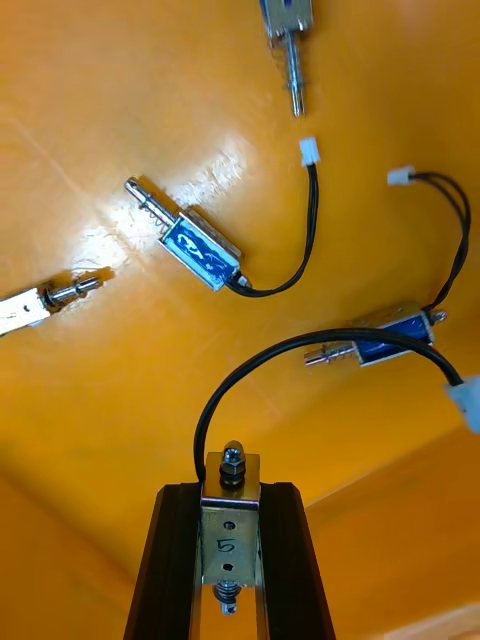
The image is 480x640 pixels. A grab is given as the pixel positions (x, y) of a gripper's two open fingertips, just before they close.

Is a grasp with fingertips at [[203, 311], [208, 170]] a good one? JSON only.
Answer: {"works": true}

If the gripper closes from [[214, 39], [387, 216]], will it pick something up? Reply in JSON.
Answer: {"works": false, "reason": "slips"}

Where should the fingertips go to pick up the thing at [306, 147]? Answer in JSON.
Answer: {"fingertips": [[122, 155], [285, 309]]}

